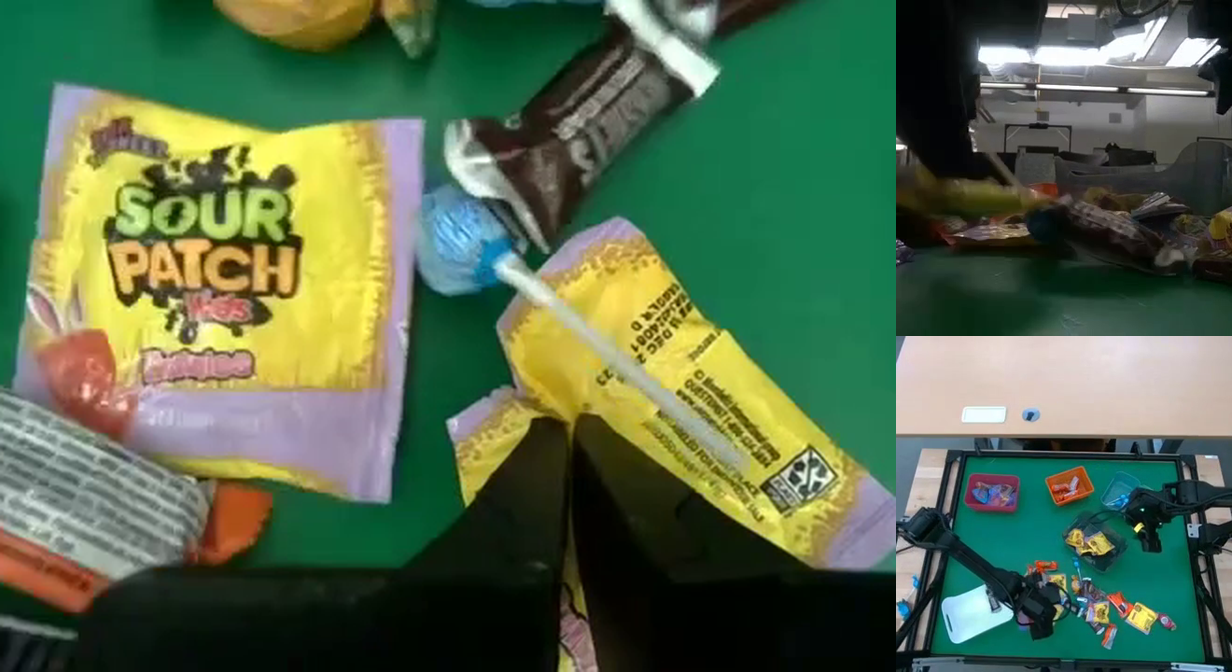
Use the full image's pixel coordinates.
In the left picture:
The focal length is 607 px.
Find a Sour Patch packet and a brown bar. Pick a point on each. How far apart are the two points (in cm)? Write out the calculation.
Sour Patch packet: pixel (225, 301), depth: about 12.3 cm
Brown bar: pixel (576, 128), depth: about 12.6 cm
Gap in the image plane: about 8.1 cm
Depth gap = 12.6 - 12.3 = 0.3 cm
Total distance = sqrt(gap in the image plane^2 + depth gap^2) = sqrt(8.1^2 + 0.3^2) = 8.1 cm
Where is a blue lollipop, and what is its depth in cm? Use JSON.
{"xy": [457, 237], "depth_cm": 12.0}
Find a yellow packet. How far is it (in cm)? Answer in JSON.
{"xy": [678, 381], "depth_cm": 11.4}
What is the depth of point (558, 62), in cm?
14.3
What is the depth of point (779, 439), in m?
0.114
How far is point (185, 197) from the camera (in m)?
0.124
